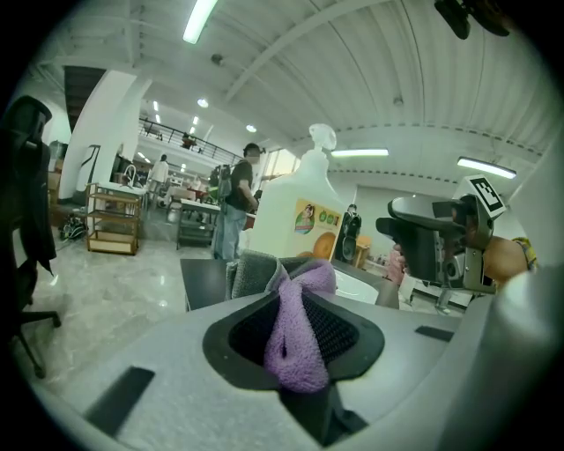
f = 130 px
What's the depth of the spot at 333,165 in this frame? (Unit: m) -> About 4.076m.
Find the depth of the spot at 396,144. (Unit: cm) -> About 205.0cm.
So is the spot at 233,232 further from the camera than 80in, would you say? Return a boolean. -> False
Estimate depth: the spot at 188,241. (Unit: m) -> About 2.215m.
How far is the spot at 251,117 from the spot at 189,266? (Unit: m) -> About 3.251m.
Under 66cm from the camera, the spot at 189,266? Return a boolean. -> True
